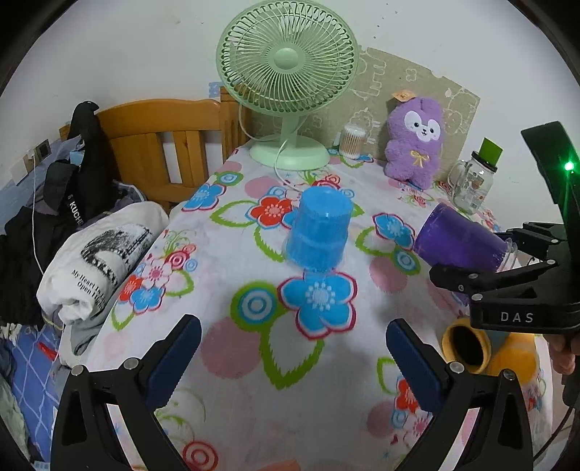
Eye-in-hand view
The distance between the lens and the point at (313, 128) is 495 millimeters.
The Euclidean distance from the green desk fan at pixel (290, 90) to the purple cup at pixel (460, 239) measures 299 millimeters.
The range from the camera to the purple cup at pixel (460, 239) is 136 millimeters.
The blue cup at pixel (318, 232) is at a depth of 212 millimeters.
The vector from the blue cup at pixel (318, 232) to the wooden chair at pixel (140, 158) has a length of 717 millimeters.
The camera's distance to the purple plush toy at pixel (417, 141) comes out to 374 millimeters.
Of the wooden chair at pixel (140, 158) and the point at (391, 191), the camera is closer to the point at (391, 191).
